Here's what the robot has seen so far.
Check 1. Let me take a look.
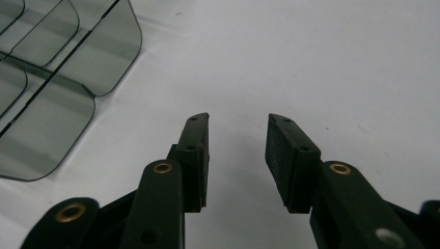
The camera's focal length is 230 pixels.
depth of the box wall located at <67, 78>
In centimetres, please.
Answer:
12.4
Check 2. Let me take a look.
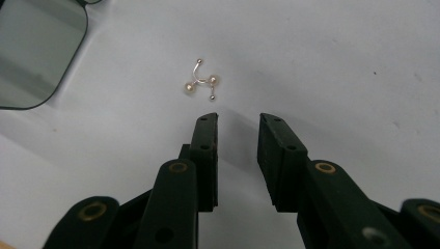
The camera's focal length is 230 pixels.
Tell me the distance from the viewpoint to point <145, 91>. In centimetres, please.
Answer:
12.2
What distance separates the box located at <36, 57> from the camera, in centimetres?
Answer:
12.3
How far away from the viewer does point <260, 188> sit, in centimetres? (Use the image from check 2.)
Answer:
12.1
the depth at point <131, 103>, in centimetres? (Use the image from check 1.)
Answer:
15.8
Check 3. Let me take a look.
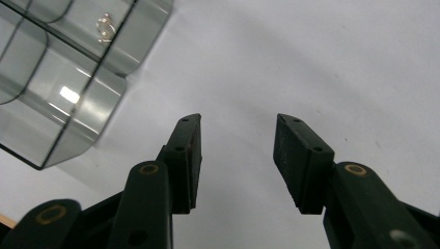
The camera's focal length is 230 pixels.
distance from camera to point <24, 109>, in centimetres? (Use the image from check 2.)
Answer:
12.4
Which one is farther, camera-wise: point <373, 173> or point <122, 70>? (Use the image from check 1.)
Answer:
point <122, 70>
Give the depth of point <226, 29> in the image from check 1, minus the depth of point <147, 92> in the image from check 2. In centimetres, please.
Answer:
6.1
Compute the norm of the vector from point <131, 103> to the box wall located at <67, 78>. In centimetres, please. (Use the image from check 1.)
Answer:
4.2
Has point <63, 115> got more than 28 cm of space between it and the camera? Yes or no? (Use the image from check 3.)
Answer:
No
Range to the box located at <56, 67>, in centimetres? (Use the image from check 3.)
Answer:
15.3
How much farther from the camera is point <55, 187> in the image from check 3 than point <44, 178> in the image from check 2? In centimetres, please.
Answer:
3.9
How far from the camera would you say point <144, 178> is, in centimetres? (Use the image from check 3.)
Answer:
6.4
